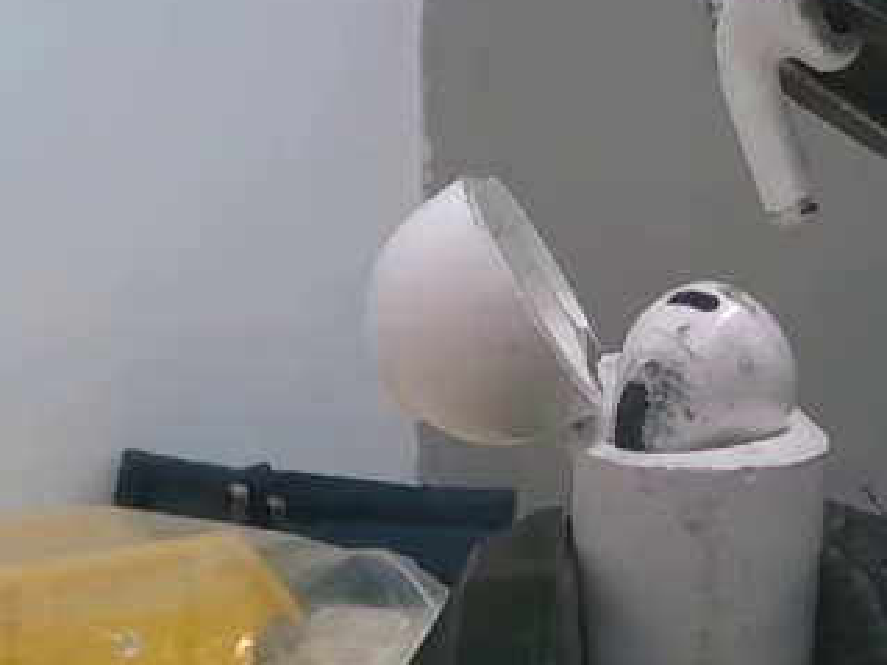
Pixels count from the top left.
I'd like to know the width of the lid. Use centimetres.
Edge to edge, the lid spans 1.6cm.
